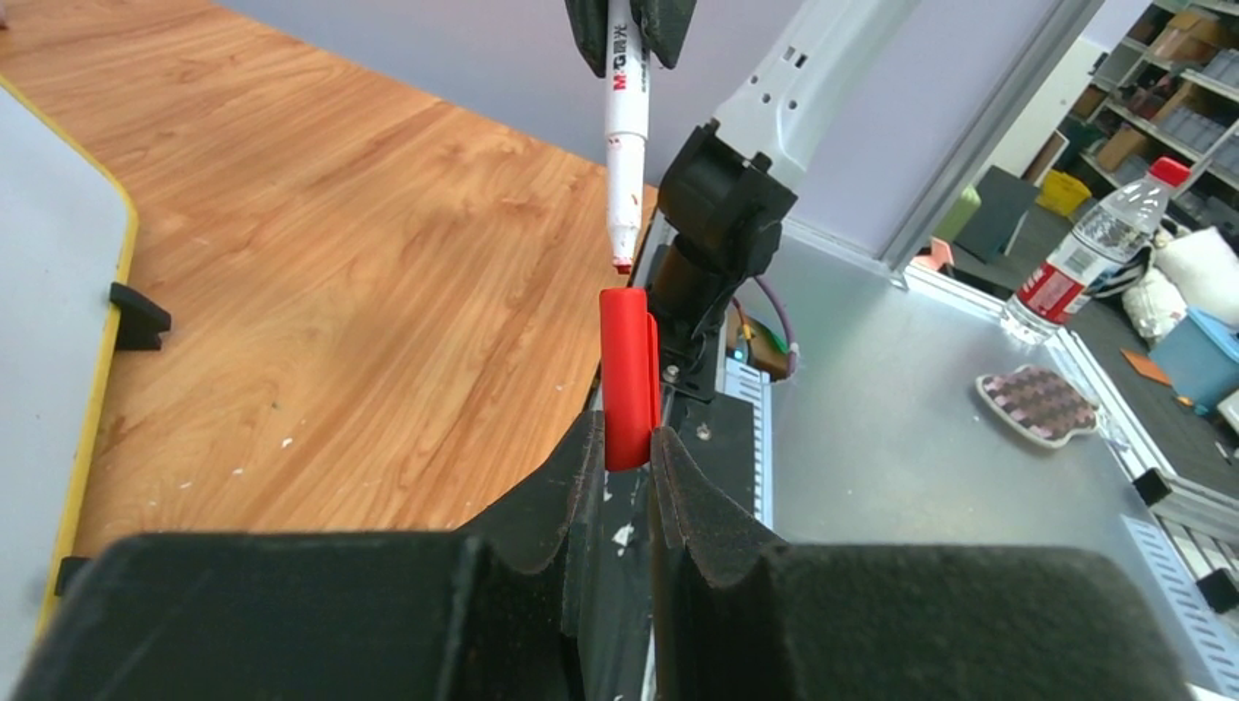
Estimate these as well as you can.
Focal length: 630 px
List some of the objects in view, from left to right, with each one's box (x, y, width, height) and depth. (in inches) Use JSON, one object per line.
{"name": "whiteboard", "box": [0, 85, 134, 613], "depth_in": 12.0}
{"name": "checkered pouch", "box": [976, 365, 121, 83], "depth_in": 23.6}
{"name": "plastic water bottle", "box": [1001, 158, 188, 185], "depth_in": 26.4}
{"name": "yellow storage bin", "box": [1036, 171, 55, 47], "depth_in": 193.1}
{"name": "cardboard box", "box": [1096, 126, 52, 46], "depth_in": 191.0}
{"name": "white plastic bag", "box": [1122, 267, 66, 78], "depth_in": 141.2}
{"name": "light blue bin", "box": [1150, 308, 89, 105], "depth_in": 126.5}
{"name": "cardboard box", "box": [1150, 80, 60, 44], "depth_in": 176.5}
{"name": "cardboard box", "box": [1151, 9, 84, 54], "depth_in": 182.6}

